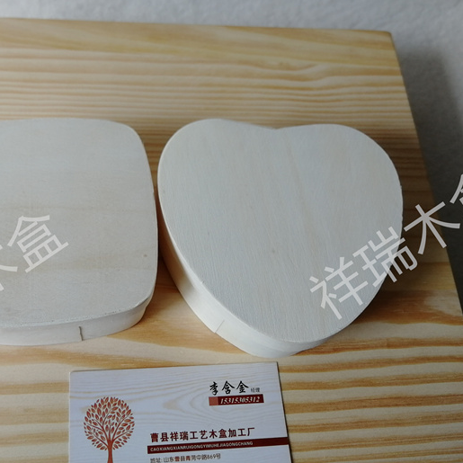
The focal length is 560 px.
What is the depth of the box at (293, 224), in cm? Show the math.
Edge pixels: (160, 228), (402, 228)
Real span ≈ 10.8 cm
Span in pixels = 402 - 160 = 242 px
Depth = focal length * real span / span in pixels = 560 * 10.8 / 242 = 25.0 cm
